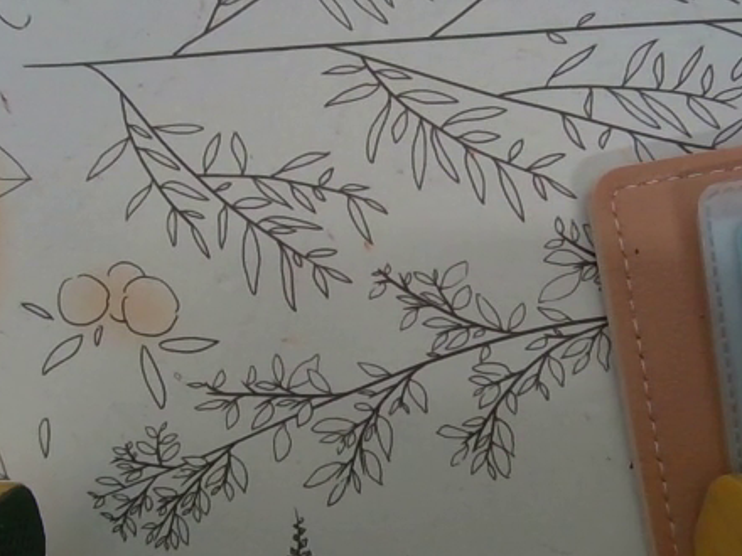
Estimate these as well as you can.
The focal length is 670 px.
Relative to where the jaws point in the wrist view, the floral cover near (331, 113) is 5 centimetres up.
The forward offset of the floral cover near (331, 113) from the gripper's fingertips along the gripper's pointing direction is 3 centimetres.
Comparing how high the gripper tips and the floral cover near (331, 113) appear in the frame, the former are lower.
